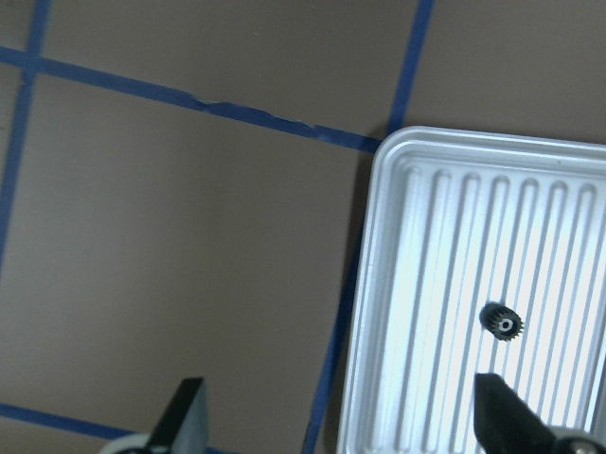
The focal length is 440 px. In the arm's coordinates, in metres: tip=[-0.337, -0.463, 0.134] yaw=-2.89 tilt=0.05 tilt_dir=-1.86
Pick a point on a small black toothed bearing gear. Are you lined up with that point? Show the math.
Small black toothed bearing gear: at (497, 317)
Going straight down, the gripper lands at: (317, 296)
Error right in the image ≈ 0.122 m
Error up in the image ≈ -0.016 m
Image right, in the arm's axes = (cos(yaw), sin(yaw)) = (cos(-2.89), sin(-2.89)) = (-0.969, -0.249)
Image up, in the arm's axes = (-sin(yaw), cos(yaw)) = (0.249, -0.969)
Move = error right * image right + error up * image up = 0.122 * (-0.969, -0.249) + (-0.016) * (0.249, -0.969) = (-0.122, -0.015) m
Goal = tip + move = (-0.337, -0.463) + (-0.122, -0.015) = (-0.459, -0.478) m
Distance to move = sqrt((-0.122)^2 + (-0.015)^2) = 0.123 m
Lined up (within 0.02 m)? 0.123 >= 0.02, so no
